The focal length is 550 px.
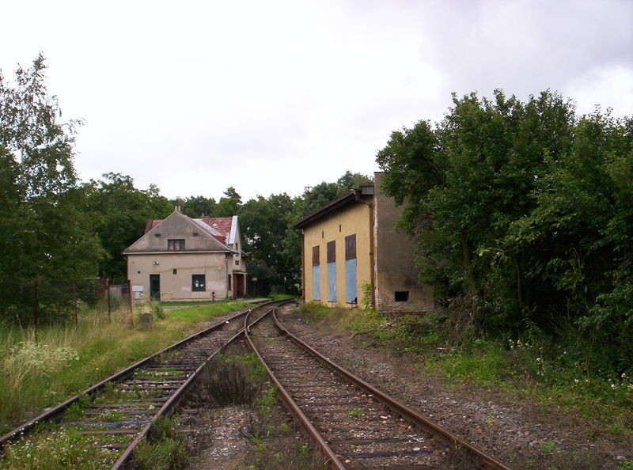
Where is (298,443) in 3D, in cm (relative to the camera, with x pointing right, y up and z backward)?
(-20, -229, -598)

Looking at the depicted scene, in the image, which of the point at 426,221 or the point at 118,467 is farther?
the point at 426,221

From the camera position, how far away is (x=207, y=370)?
10.1 metres

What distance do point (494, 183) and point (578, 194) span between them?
8.88ft

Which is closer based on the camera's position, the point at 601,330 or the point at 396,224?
the point at 601,330

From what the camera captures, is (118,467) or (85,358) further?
(85,358)

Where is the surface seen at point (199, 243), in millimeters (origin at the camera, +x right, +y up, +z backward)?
(-9873, -703, -46125)

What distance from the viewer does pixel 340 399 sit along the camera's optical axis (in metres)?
8.17

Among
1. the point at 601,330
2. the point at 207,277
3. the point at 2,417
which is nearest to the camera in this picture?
the point at 2,417

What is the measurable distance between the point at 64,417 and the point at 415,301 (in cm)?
1411

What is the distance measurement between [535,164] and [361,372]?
5111 millimetres

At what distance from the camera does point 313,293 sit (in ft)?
97.1

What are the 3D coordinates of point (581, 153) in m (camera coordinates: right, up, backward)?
(3.94, 1.22, -8.12)

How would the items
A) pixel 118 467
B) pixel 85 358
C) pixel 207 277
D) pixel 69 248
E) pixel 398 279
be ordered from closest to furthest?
pixel 118 467
pixel 85 358
pixel 69 248
pixel 398 279
pixel 207 277

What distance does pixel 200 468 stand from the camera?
5332mm

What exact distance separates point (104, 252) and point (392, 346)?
8985 mm

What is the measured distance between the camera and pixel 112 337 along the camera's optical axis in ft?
45.8

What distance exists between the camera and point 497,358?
9.45m

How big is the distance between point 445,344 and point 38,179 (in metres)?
11.1

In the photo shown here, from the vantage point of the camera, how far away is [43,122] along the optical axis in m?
14.5

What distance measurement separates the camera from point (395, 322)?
50.3 feet

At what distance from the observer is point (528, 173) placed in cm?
1002

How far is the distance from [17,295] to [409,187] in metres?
10.3
